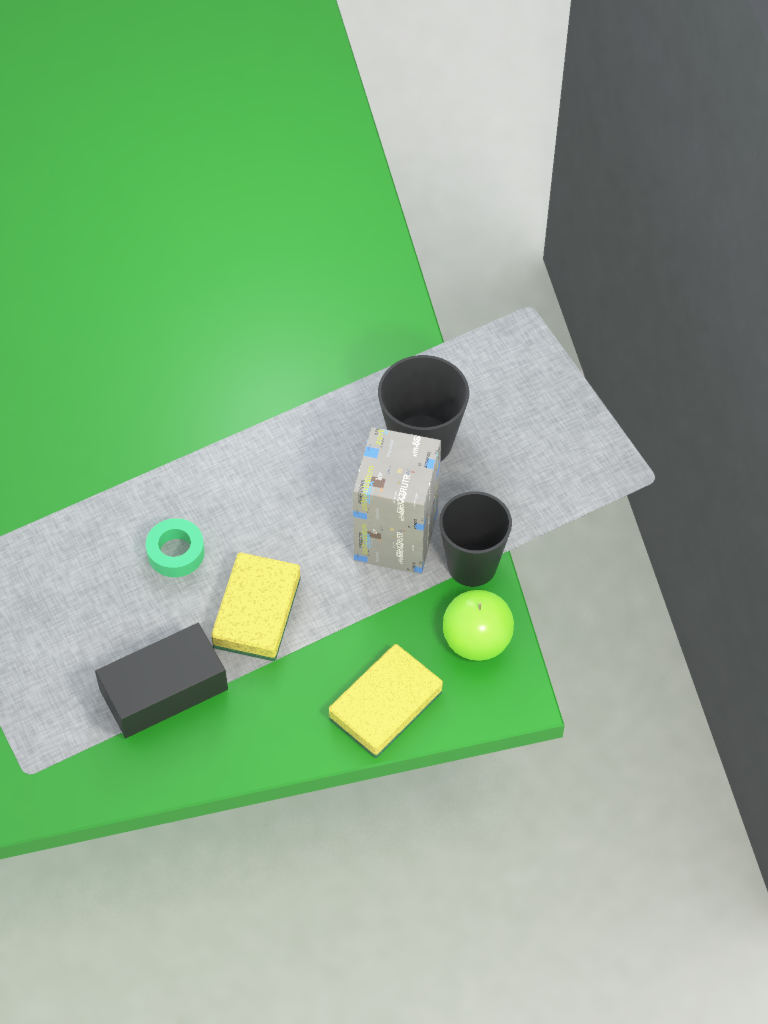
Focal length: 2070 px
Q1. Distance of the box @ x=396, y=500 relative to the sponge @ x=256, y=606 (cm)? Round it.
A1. 18cm

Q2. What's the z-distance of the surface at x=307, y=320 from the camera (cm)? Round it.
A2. 219cm

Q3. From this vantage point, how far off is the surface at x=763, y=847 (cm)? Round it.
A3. 261cm

